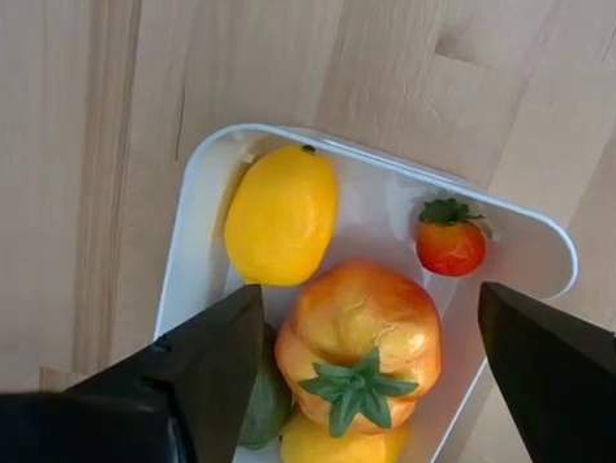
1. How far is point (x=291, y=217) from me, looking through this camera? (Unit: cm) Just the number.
18.2
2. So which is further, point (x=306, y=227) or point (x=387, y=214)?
point (x=387, y=214)
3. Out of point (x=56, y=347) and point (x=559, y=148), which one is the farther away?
point (x=56, y=347)
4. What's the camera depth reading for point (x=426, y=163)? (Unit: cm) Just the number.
21.3
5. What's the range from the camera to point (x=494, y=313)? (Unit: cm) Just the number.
9.5
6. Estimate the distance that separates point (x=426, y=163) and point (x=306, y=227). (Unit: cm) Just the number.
7.5
